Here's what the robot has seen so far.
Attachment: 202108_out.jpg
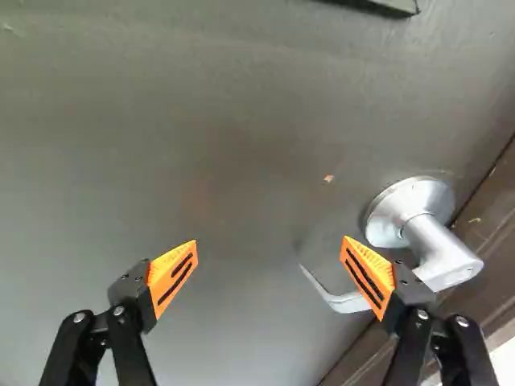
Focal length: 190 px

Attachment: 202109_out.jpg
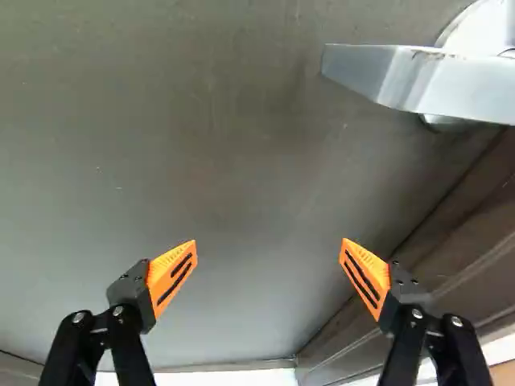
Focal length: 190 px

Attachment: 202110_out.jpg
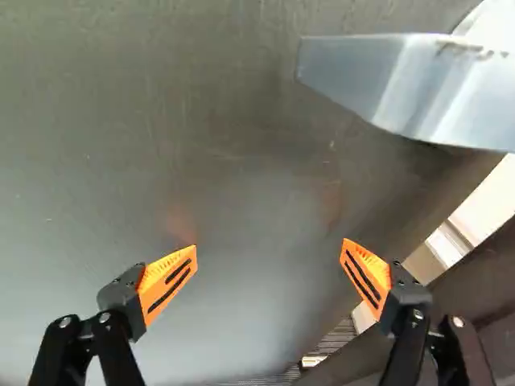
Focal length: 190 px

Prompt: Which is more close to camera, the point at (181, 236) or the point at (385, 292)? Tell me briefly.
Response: The point at (385, 292) is the nearer one.

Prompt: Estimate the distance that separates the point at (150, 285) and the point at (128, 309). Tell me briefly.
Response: Just about 0.7 inches.

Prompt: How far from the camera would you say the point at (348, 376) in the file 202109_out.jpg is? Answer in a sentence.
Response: The camera is 15.8 inches from the point at (348, 376) in the file 202109_out.jpg.

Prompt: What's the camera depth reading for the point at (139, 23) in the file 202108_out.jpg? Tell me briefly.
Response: Its depth is about 4.2 inches.

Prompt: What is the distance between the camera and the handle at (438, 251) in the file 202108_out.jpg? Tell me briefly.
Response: Close to 5.5 inches.

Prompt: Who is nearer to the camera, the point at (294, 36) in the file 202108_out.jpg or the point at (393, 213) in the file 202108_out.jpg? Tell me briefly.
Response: The point at (294, 36) in the file 202108_out.jpg is closest.

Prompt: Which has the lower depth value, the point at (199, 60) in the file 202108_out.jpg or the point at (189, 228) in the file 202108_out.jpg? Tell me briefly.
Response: The point at (199, 60) in the file 202108_out.jpg is closest.

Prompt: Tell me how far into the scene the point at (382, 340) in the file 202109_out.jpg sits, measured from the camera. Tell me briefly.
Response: It's roughly 11.7 inches from the lens.

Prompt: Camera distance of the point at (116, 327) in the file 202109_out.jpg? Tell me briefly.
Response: Estimated at 3.8 inches.

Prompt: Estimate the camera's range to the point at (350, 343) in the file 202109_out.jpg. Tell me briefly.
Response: Depth: 15.5 inches.

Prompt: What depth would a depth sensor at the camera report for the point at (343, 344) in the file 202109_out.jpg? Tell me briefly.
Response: I'd estimate 16.7 inches.

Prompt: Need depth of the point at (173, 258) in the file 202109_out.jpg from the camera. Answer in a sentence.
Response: The point at (173, 258) in the file 202109_out.jpg sits about 5.9 inches away.

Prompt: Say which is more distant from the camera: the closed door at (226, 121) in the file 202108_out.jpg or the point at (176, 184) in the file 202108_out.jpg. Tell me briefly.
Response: Probably the point at (176, 184) in the file 202108_out.jpg.

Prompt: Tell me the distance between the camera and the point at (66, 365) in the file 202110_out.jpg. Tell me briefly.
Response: It's 3.1 inches away.

